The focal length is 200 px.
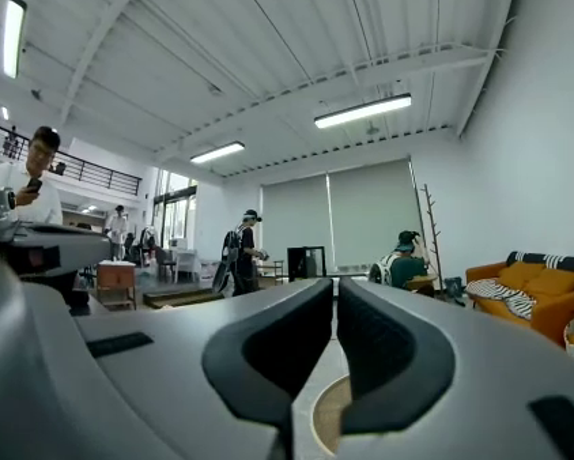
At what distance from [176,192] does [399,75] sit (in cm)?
668.6

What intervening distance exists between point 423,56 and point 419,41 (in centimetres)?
18.0

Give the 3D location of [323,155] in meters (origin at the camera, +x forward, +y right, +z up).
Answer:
(3.980, 0.707, 1.508)

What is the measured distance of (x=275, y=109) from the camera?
228.0cm

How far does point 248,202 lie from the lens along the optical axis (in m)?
5.01

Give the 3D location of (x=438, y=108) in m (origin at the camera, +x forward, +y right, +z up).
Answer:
(2.129, 2.211, 1.740)

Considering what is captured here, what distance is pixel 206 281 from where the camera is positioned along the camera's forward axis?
4.78 metres

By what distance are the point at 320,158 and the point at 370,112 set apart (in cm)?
212.8

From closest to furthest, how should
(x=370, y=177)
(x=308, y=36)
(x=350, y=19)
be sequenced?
(x=350, y=19) → (x=308, y=36) → (x=370, y=177)

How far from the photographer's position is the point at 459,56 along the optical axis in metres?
1.09

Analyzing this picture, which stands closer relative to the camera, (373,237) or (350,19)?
(350,19)

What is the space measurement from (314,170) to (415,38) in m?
3.07

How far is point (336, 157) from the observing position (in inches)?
150.88

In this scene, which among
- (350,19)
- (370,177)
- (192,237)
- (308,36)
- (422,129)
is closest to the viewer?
(350,19)

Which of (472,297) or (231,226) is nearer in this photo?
(472,297)

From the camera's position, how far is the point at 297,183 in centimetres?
450.3

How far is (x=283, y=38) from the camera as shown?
4.594 ft

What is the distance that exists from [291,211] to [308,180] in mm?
778

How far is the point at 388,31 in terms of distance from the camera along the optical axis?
1152mm

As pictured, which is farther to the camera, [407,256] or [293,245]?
[293,245]

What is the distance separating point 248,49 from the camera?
154.8 centimetres

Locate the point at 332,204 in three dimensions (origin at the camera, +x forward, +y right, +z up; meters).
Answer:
(4.098, 0.912, 0.495)

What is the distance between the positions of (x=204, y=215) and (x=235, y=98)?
13.130 feet
